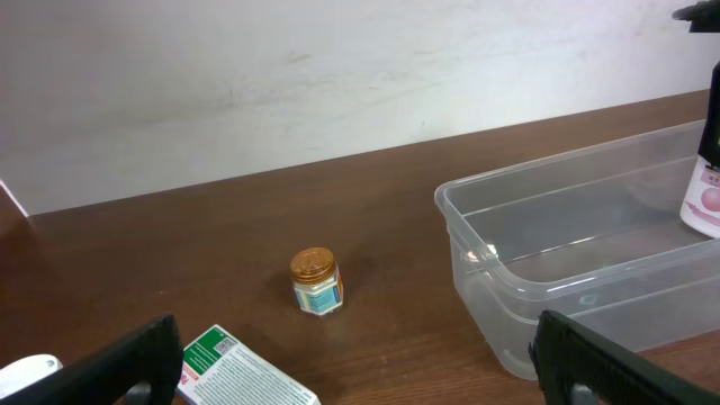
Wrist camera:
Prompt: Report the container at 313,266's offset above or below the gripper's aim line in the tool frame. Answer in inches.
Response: 4.5 in down

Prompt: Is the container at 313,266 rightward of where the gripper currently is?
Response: no

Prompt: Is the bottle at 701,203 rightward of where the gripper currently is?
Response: yes

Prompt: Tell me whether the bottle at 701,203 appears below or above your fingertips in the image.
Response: above

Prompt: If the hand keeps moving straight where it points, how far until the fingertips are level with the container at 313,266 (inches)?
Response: about 7.4 in

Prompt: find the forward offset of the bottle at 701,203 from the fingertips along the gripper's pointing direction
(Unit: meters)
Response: about 0.220 m

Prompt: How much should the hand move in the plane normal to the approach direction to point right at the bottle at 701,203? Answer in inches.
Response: 11.9 in right / 2.7 in down

